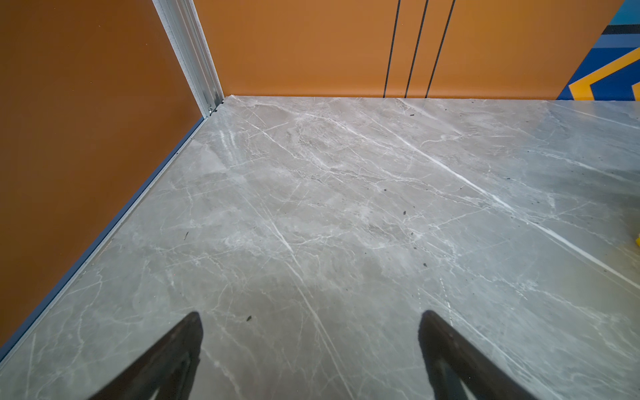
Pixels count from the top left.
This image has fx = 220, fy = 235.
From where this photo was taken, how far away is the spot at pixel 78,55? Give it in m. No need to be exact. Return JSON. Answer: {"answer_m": 0.25}
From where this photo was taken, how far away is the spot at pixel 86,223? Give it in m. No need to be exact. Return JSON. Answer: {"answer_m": 0.27}
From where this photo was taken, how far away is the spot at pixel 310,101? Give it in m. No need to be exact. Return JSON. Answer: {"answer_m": 0.39}
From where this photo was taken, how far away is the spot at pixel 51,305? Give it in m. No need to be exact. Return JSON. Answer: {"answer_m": 0.19}
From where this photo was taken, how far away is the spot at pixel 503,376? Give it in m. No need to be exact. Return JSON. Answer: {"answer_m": 0.06}
